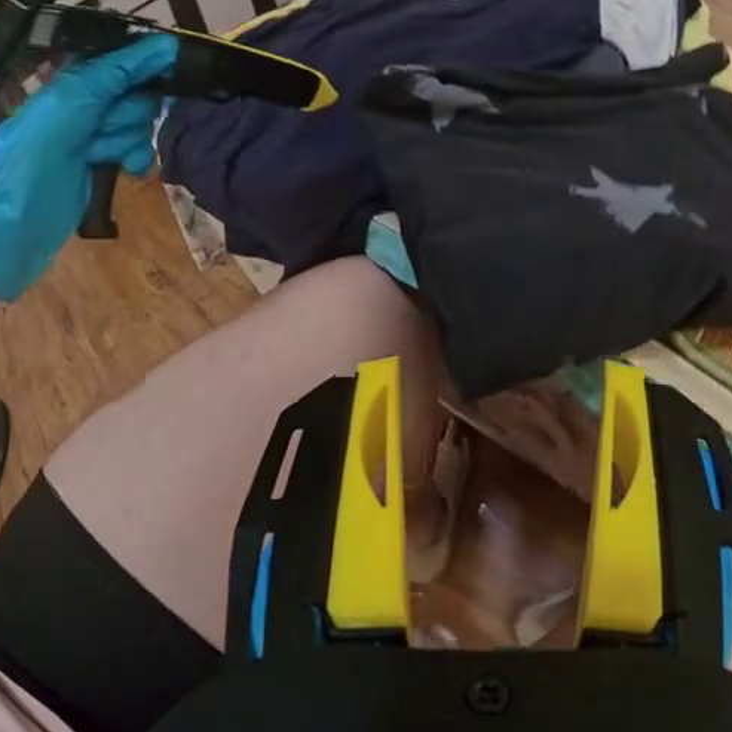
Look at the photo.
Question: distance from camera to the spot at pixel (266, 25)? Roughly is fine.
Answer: Approximately 48 cm.

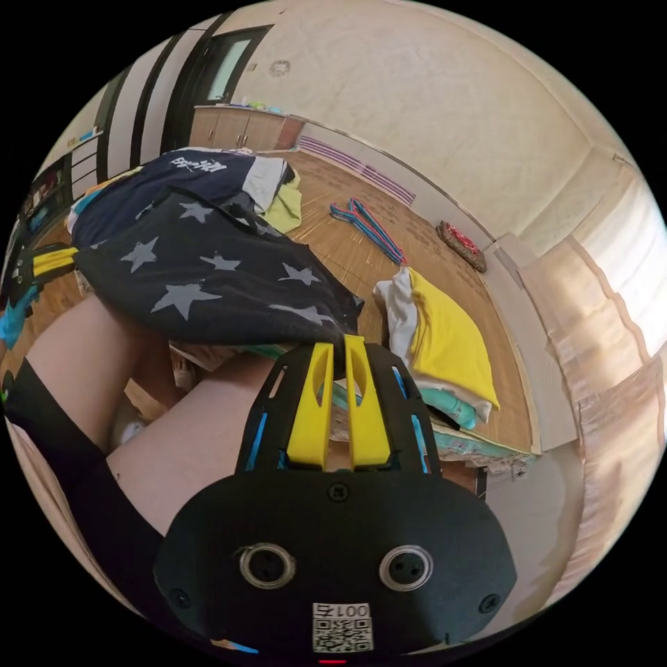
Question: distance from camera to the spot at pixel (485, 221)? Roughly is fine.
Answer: Approximately 139 cm.

